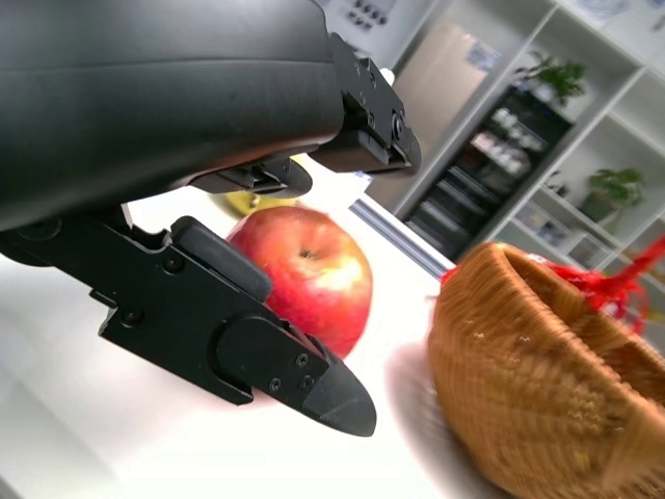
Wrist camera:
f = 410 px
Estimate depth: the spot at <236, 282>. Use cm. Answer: Somewhere near 9.5cm.
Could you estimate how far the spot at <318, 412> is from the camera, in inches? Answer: It's about 4.2in away.
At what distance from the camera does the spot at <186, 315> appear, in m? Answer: Maybe 0.085m.
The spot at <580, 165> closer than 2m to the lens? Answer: no
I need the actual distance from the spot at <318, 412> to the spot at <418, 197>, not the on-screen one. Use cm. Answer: It's about 356.2cm.
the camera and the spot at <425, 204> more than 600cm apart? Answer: no
